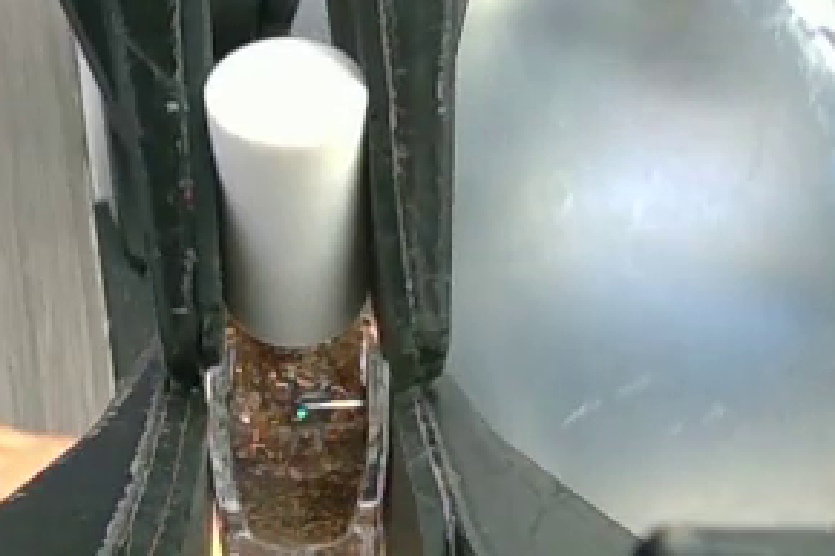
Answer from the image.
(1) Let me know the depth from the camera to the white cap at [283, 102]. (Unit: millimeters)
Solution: The distance from the camera to the white cap at [283, 102] is 106 mm.
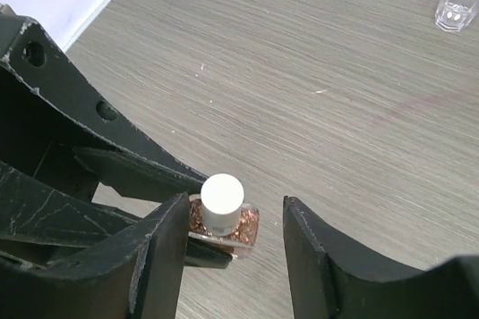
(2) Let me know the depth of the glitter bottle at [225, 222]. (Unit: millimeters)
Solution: The distance from the camera to the glitter bottle at [225, 222] is 134 mm.
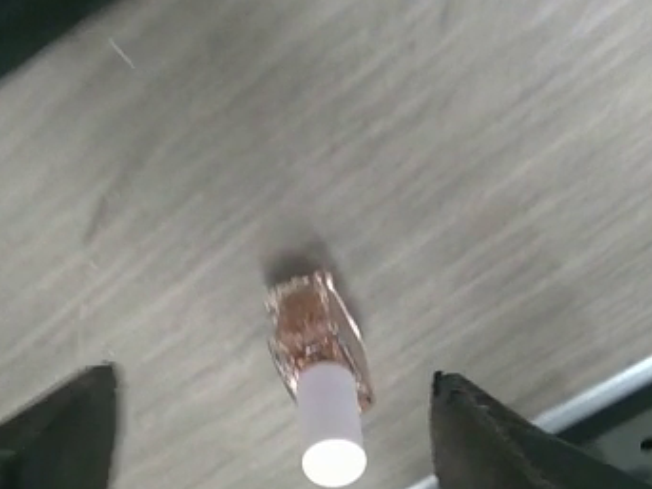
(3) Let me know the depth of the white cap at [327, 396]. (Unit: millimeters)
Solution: The distance from the camera to the white cap at [327, 396] is 189 mm.
